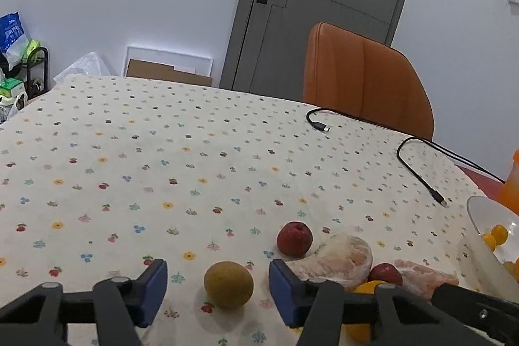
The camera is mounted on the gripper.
**Does the round yellow-green fruit near 229,284 have a width larger than 1 centimeter? Yes or no?**
yes

**I want to know how far the red fruit near 295,237 is from the camera. Give it in centimetres. No need to be exact.**
21 centimeters

**How far off is the round yellow-green fruit near 229,284 from whoever took this picture? Give it in centimetres. No need to be exact.**
16 centimeters

